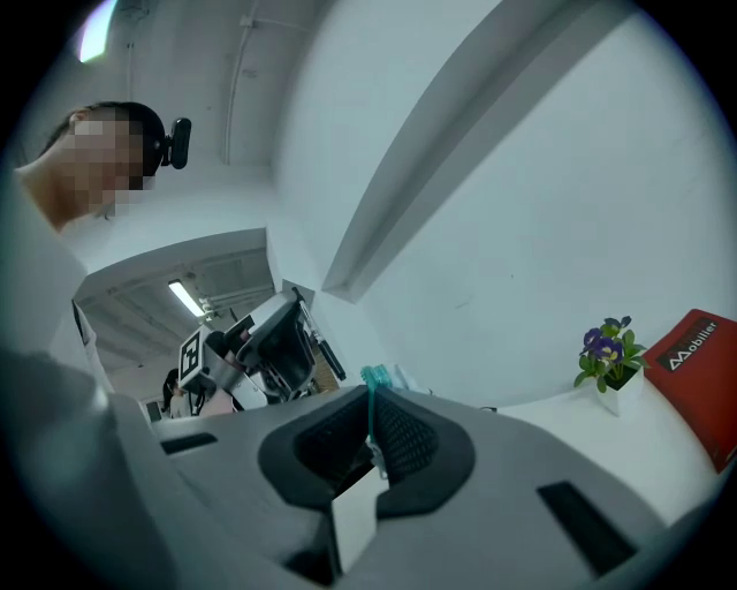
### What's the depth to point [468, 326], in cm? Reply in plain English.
Its depth is about 51.4 cm.

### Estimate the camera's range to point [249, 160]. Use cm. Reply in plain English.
The camera is 133.7 cm from point [249, 160].

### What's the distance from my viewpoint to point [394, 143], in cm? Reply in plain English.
37.8 cm from the camera.

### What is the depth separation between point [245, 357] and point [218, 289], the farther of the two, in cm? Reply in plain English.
260.6 cm.

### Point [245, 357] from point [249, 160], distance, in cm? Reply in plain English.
Approximately 223.1 cm.

